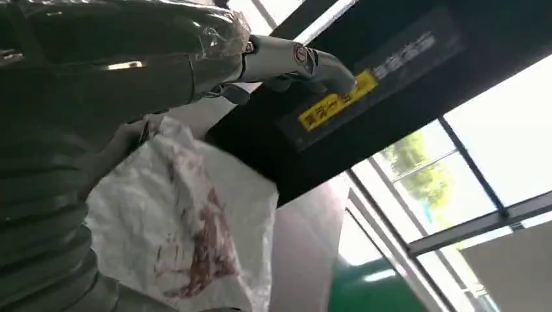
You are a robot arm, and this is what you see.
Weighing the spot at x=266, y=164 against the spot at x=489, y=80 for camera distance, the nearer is the spot at x=489, y=80.
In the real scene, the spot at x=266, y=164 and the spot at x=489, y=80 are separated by 22.6 cm, point to point.
